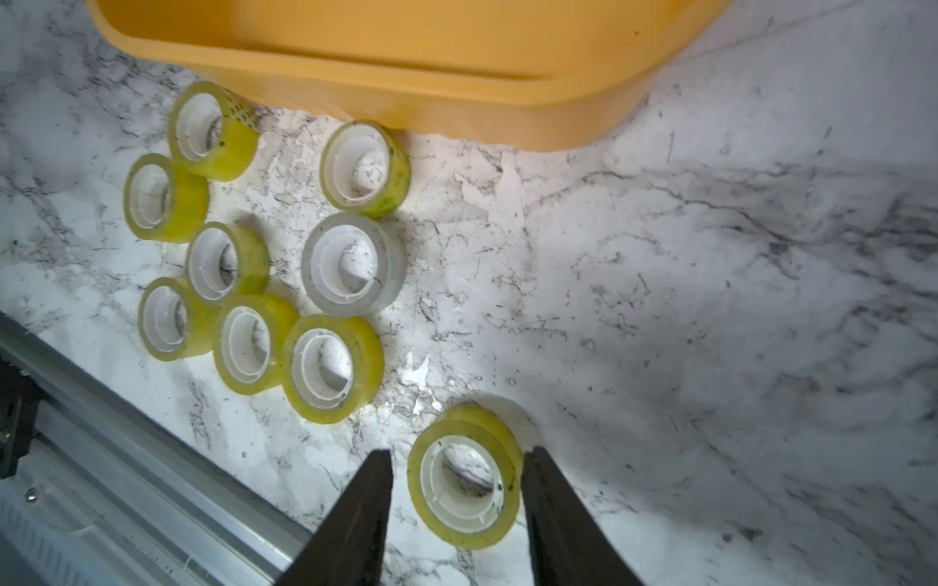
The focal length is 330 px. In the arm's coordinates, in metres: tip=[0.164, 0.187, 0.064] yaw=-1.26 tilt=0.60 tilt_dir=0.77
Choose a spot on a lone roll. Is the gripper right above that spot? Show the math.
Lone roll: pixel (463, 538)
Where the gripper would land: (489, 428)
Gap right in the image: about -0.010 m
Gap up in the image: about -0.042 m
Image right, in the arm's axes = (cos(yaw), sin(yaw)) = (cos(-1.26), sin(-1.26)) = (0.306, -0.952)
Image up, in the arm's axes = (-sin(yaw), cos(yaw)) = (0.952, 0.306)
Move = gap right * image right + gap up * image up = -0.010 * (0.306, -0.952) + (-0.042) * (0.952, 0.306) = (-0.043, -0.003) m
New position = tip + move = (0.164, 0.187) + (-0.043, -0.003) = (0.121, 0.184) m
Length of the move = sqrt((-0.043)^2 + (-0.003)^2) = 0.043 m
Lined up (within 0.02 m)? 0.043 >= 0.02, so no
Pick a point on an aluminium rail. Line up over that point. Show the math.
Aluminium rail: pixel (127, 457)
Where the gripper would land: (489, 428)
Gap right in the image: about -0.249 m
Gap up in the image: about -0.048 m
Image right, in the arm's axes = (cos(yaw), sin(yaw)) = (cos(-1.26), sin(-1.26)) = (0.306, -0.952)
Image up, in the arm's axes = (-sin(yaw), cos(yaw)) = (0.952, 0.306)
Move = gap right * image right + gap up * image up = -0.249 * (0.306, -0.952) + (-0.048) * (0.952, 0.306) = (-0.122, 0.222) m
New position = tip + move = (0.164, 0.187) + (-0.122, 0.222) = (0.042, 0.409) m
Length of the move = sqrt((-0.122)^2 + 0.222^2) = 0.253 m
Lined up to begin with (within 0.02 m)? 0.253 >= 0.02, so no
